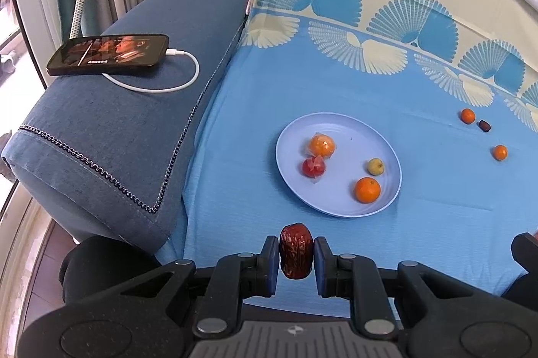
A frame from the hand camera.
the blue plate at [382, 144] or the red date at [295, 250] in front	the red date
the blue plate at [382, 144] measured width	20.2 centimeters
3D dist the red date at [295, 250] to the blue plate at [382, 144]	37.8 centimeters
